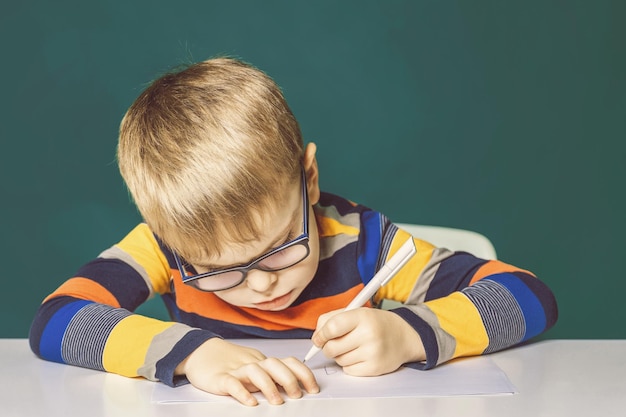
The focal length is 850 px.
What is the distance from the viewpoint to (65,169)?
2.35 metres

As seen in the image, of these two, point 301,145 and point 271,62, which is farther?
point 271,62

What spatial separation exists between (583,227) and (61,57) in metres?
1.51

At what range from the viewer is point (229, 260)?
1030 millimetres

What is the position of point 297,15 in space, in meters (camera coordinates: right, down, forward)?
(-0.04, -0.52, 2.29)

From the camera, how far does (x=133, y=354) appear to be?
946 millimetres

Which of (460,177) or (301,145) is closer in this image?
(301,145)

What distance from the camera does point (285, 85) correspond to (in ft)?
7.52

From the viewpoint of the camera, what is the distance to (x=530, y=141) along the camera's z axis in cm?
232

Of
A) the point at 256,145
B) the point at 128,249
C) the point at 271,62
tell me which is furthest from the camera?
the point at 271,62

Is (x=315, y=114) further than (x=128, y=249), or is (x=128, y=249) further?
(x=315, y=114)

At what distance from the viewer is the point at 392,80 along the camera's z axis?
230cm

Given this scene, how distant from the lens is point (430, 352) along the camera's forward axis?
938mm

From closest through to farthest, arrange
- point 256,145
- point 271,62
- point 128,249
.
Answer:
point 256,145 < point 128,249 < point 271,62

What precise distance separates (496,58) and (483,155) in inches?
10.4

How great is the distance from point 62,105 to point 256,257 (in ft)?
4.86

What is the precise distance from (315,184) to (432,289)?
24 centimetres

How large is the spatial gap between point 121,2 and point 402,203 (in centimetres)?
93

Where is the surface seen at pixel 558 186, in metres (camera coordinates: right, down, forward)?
(0.68, -0.06, 2.35)

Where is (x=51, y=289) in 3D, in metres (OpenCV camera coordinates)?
(-0.73, 0.23, 2.39)

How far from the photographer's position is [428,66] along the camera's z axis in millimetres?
2305

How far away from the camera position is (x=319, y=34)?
7.53 feet

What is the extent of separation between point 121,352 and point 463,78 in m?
1.57
